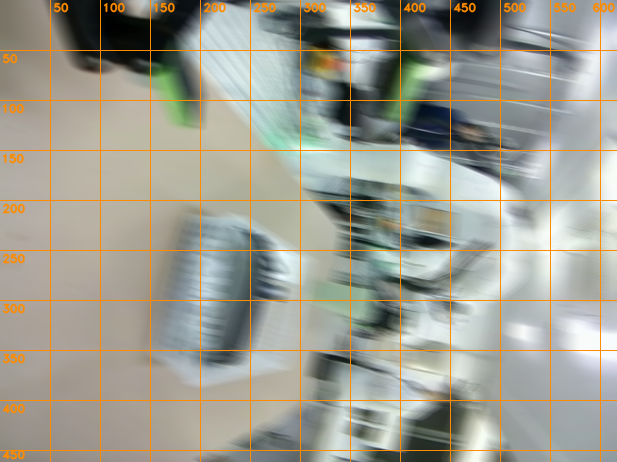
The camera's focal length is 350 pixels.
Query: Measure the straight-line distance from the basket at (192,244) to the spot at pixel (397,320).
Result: It's about 29.8 in.
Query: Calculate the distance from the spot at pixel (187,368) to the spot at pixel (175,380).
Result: Somewhere around 4.5 in.
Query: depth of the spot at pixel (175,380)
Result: The depth is 17.6 in.
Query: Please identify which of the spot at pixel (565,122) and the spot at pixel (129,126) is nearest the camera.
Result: It looks like the spot at pixel (129,126) is nearer.
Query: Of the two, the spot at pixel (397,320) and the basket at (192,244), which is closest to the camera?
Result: The basket at (192,244) is nearer.
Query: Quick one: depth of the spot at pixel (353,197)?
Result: Roughly 107.9 in.
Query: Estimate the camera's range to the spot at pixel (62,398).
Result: Looks like 10.5 in.
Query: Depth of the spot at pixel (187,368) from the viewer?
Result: Roughly 14.4 in.
